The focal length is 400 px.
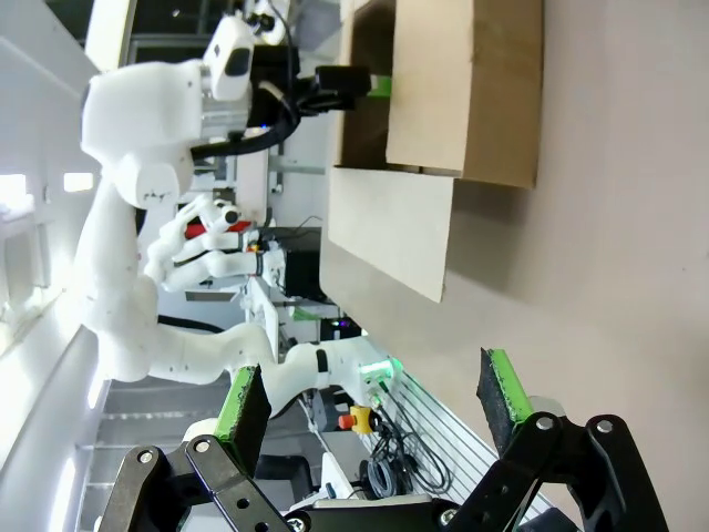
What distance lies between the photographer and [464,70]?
0.33m

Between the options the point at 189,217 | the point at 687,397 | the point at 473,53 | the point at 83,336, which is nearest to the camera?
the point at 687,397

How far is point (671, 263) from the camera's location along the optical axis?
0.25 meters

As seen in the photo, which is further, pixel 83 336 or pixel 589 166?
pixel 83 336

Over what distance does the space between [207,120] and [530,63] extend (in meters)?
0.33

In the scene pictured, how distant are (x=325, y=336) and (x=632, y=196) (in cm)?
202.6

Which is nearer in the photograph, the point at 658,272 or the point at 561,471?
the point at 561,471

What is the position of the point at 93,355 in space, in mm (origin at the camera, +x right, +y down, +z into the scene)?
(-2855, 864, 3694)

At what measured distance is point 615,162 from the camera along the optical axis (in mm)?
293

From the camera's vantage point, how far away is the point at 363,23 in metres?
0.49

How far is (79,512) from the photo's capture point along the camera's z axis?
2.22 metres

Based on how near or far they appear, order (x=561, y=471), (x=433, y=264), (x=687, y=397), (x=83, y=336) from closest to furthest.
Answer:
(x=561, y=471) → (x=687, y=397) → (x=433, y=264) → (x=83, y=336)

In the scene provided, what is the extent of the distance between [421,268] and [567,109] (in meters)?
0.23

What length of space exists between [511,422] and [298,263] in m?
1.89

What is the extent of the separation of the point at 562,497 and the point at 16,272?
3.07m

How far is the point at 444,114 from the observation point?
1.183 ft

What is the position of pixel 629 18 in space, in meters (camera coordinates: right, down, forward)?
(0.246, -0.230, 0.243)

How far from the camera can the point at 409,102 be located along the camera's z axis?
1.366ft

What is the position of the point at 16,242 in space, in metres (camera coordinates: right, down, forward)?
(-2.327, -0.232, 2.049)

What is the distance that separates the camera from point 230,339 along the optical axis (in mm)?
857

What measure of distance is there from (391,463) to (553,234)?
2.503 ft

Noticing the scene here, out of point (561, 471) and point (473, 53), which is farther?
point (473, 53)

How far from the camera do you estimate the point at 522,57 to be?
33.8 cm
